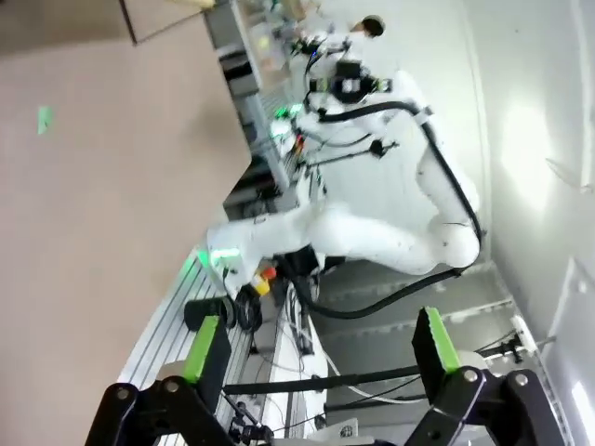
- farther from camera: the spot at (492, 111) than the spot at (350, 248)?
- Yes.
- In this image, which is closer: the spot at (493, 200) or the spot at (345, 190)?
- The spot at (493, 200).
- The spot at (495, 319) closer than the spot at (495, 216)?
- Yes.
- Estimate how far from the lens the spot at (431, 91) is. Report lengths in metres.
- 2.86 metres.
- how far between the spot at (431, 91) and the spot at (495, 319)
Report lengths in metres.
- 2.18 metres.
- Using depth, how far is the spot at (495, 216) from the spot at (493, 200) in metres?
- 0.17 metres.
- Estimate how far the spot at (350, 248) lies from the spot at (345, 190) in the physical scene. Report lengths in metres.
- 2.79 metres.
